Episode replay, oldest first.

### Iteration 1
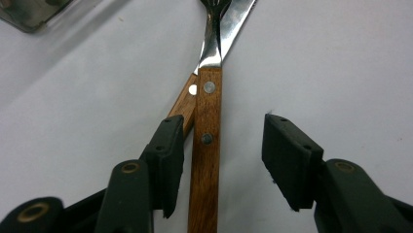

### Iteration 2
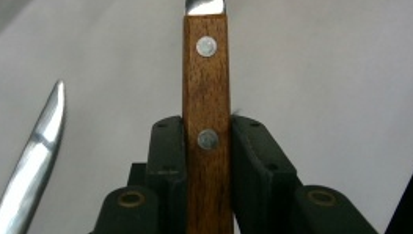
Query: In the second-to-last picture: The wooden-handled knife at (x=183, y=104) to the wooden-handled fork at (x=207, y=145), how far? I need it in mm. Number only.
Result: 34

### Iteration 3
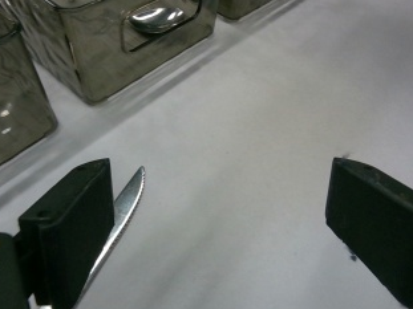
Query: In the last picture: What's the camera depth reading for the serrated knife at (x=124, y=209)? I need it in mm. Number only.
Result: 173

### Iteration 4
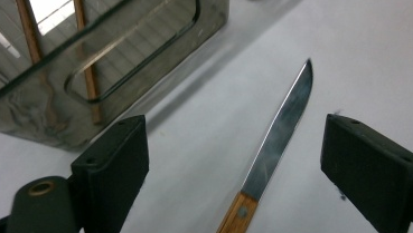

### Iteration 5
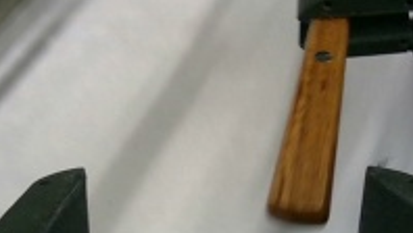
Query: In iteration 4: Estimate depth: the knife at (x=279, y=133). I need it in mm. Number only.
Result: 158
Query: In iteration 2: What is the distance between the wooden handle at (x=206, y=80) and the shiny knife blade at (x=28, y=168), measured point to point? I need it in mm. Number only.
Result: 110
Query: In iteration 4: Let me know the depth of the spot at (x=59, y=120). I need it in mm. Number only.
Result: 124
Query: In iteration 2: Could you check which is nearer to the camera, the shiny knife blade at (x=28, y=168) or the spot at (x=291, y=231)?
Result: spot at (x=291, y=231)
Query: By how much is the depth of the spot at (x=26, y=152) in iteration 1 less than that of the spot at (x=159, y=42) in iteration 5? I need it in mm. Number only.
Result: 128
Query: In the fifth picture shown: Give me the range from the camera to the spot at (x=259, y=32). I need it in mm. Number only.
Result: 276
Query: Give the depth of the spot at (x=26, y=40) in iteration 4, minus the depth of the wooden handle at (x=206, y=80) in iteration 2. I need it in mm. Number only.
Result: 100
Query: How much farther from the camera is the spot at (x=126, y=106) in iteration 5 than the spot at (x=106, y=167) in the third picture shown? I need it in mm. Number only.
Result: 143
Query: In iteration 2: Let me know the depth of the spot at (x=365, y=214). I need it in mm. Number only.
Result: 179
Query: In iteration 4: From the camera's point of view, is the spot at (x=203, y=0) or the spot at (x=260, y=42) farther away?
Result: spot at (x=260, y=42)
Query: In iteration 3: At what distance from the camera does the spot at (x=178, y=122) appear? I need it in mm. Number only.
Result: 218
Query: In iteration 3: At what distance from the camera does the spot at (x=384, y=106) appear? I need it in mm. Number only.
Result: 256
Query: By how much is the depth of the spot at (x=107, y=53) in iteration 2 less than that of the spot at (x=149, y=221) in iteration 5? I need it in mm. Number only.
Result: 38
